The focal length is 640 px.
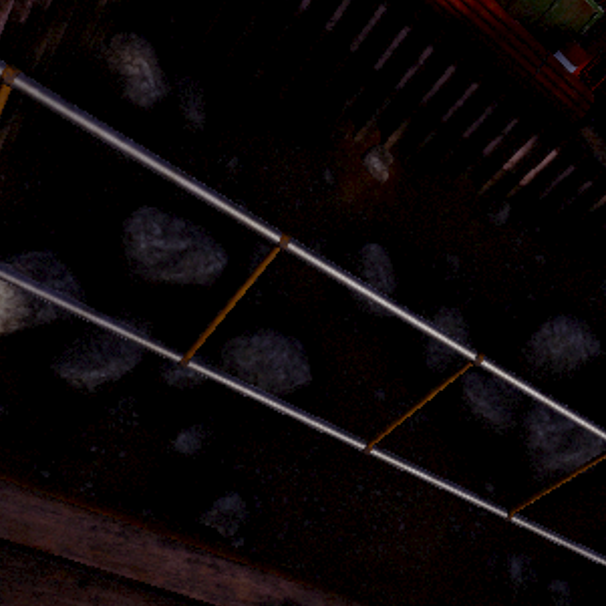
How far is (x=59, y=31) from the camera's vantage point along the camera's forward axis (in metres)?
7.46

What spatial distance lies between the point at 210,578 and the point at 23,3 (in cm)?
526

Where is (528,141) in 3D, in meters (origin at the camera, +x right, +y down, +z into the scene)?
(4.17, -2.94, 11.26)

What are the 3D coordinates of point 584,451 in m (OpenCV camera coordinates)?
(4.40, 2.31, 9.38)

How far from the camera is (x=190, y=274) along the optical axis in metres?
9.42

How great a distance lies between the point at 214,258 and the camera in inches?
375

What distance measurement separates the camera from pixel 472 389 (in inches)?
392

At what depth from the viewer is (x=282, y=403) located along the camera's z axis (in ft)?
6.25

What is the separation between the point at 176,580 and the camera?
2.24 metres

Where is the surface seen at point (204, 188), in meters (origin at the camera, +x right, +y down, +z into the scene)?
(-0.20, -0.25, 1.47)

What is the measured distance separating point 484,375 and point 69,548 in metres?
9.00

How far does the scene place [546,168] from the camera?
11.7 m

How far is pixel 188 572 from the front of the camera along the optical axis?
2.28 metres

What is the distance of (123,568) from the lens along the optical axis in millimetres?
2180
